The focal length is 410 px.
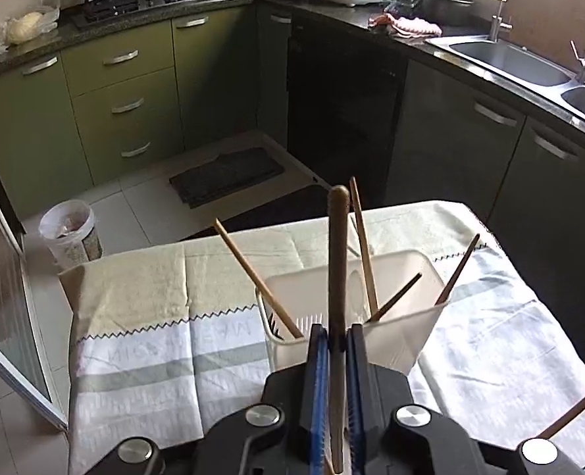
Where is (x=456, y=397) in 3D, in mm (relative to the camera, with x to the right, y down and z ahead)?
(173, 173, 387)

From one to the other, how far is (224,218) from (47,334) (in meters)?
0.856

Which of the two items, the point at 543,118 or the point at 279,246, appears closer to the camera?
the point at 279,246

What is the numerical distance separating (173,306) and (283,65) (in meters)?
1.390

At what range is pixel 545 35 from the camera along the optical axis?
1071 mm

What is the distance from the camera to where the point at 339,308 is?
0.121 meters

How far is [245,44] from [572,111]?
1394mm

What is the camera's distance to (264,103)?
188.6cm

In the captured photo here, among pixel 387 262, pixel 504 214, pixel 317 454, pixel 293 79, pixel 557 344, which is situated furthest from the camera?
pixel 293 79

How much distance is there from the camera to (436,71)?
3.284 ft

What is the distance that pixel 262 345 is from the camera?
17.48 inches

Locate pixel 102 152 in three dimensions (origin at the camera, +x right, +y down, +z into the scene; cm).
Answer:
(-83.9, -36.6, 161.8)

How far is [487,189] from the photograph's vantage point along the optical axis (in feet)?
3.353

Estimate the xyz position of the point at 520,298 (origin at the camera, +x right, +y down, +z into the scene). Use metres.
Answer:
(0.305, 0.083, 0.480)

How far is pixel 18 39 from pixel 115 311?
1.476 m

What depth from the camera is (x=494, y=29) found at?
1164 mm

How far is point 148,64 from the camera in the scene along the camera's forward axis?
1494mm

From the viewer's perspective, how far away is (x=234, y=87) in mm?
1815

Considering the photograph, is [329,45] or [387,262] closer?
[387,262]

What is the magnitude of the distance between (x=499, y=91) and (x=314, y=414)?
1.010 meters

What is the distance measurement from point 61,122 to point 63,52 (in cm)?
28.7

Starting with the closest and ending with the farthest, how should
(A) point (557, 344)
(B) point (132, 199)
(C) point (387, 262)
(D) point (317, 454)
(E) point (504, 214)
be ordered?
(D) point (317, 454) < (C) point (387, 262) < (A) point (557, 344) < (E) point (504, 214) < (B) point (132, 199)
